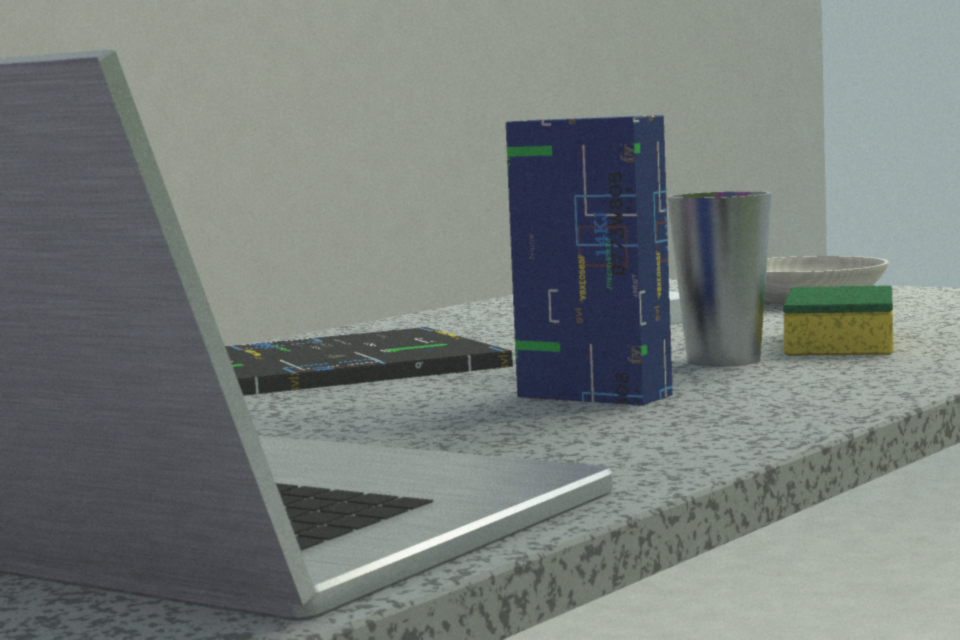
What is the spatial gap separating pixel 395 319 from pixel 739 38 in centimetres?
486.1

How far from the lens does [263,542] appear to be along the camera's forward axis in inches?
24.39

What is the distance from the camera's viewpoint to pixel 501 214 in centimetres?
542.5

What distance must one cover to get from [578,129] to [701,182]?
16.735 ft

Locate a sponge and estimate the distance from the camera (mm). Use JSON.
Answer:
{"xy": [838, 321], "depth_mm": 1201}

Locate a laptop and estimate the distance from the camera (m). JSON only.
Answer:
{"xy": [166, 407], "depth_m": 0.608}

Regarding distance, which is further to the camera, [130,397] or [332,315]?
[332,315]

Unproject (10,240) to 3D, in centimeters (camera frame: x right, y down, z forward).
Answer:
(-16.2, -2.7, 60.4)

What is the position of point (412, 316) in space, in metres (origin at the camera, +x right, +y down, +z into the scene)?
(-0.059, -0.003, 1.542)

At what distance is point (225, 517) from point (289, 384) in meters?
0.537

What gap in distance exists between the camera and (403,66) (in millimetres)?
5115

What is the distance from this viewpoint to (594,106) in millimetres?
5686

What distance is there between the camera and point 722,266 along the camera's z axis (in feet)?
3.818

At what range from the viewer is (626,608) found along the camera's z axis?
10.348 ft

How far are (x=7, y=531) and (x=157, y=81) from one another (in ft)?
12.982

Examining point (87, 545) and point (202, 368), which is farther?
point (87, 545)

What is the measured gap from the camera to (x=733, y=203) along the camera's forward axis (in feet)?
3.789

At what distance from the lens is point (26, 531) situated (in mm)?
694

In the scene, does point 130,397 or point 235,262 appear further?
point 235,262
